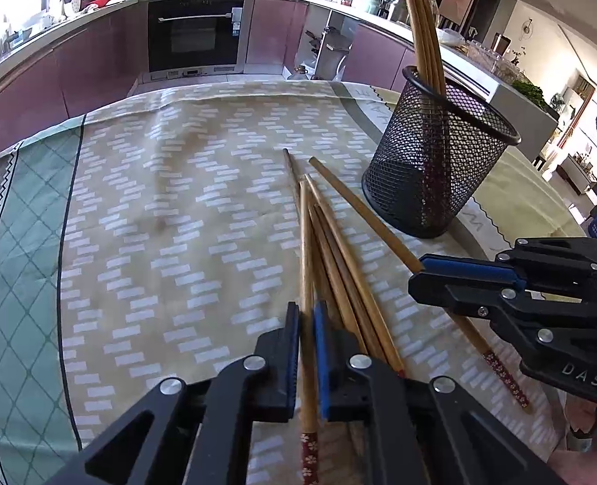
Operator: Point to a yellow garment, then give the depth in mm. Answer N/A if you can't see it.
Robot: N/A
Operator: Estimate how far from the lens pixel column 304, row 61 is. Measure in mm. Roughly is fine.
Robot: About 1672 millimetres
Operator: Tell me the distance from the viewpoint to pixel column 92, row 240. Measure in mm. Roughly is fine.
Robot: About 132 millimetres
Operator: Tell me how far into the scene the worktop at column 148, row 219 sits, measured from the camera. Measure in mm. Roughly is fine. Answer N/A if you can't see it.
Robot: About 149 millimetres
